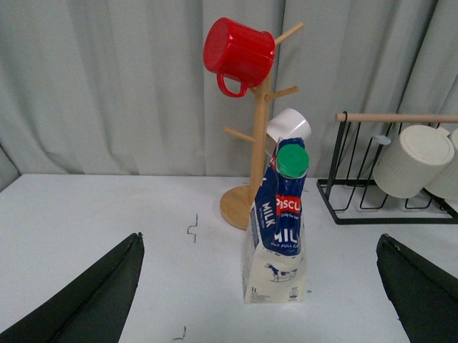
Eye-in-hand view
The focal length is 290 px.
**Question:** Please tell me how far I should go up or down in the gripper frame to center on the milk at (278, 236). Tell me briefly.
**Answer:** Go 12.1 cm down.

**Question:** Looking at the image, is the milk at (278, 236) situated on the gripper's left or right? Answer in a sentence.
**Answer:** Aligning the TCP with the milk at (278, 236) requires a shift to the right.

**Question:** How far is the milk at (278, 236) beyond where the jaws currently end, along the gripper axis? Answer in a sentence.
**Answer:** The approach-axis offset between the TCP and the milk at (278, 236) is 13.3 cm.

